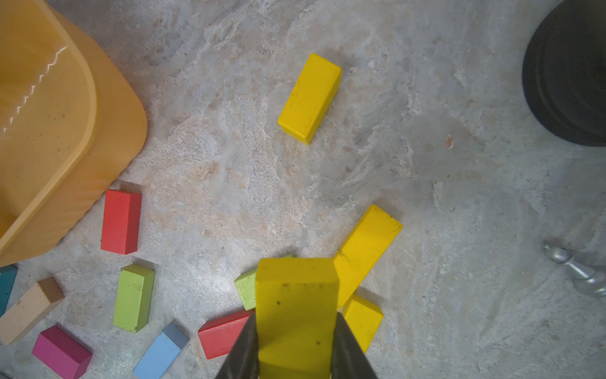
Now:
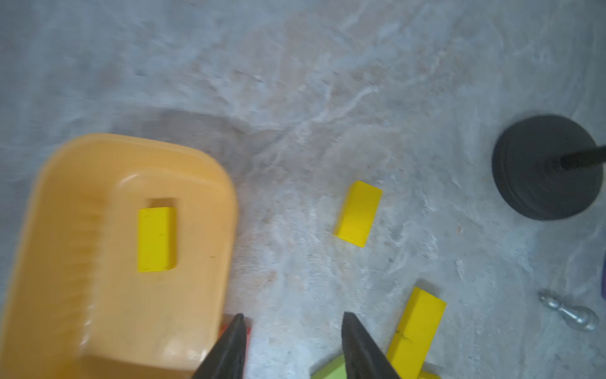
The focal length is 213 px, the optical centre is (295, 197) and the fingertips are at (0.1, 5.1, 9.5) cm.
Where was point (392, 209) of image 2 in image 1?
[362, 106]
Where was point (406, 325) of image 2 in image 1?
[347, 241]
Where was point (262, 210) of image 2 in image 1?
[210, 94]
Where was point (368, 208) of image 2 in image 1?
[318, 90]
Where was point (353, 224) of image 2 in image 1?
[295, 108]
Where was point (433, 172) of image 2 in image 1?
[430, 61]
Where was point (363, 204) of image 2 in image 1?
[313, 82]
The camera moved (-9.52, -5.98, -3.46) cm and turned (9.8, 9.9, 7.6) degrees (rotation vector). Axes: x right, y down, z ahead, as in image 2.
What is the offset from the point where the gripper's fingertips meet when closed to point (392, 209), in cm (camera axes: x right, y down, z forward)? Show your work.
Match in image 1: (362, 106)
Lens distortion: small
With the camera's turn undone = (362, 106) rotated by (-9.8, -9.9, -7.6) degrees = (312, 144)
Disparity in x = 312 - 392 = -80 px
Pixels from centre = 312 - 295 = 17 px
Depth = (focal length * move right - pixels from centre * move ahead) / disparity = (213 * (-9.52) - 17 * (-3.46)) / (-80) = (-2027.76 - (-58.82)) / (-80) = -1968.94 / (-80) = 24.6 cm
Right of the camera = (x - centre x) * depth / focal length = (392 - 295) * 24.6 / 213 = 11.2 cm
Down from the camera = (y - centre y) * depth / focal length = (209 - 197) * 24.6 / 213 = 1.4 cm
Offset = (right, down, depth) - fingertips = (11.2, 1.4, 24.6) - (0.1, 5.1, 9.5) = (11.1, -3.7, 15.1) cm
If I closed now, would that point be between the fingertips? no
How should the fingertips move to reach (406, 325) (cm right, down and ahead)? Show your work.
Match in image 1: (347, 241)
Lens distortion: small
With the camera's turn undone = (347, 241) rotated by (-9.8, -9.9, -7.6) degrees = (319, 274)
Disparity in x = 319 - 406 = -87 px
Pixels from centre = 319 - 295 = 24 px
Depth = (focal length * move right - pixels from centre * move ahead) / disparity = (213 * (-9.52) - 24 * (-3.46)) / (-87) = (-2027.76 - (-83.04)) / (-87) = -1944.72 / (-87) = 22.4 cm
Right of the camera ~ 11.7 cm
Down from the camera ~ 12.6 cm
Offset = (right, down, depth) - fingertips = (11.7, 12.6, 22.4) - (0.1, 5.1, 9.5) = (11.6, 7.5, 12.9) cm
If I closed now, would that point be between the fingertips? no
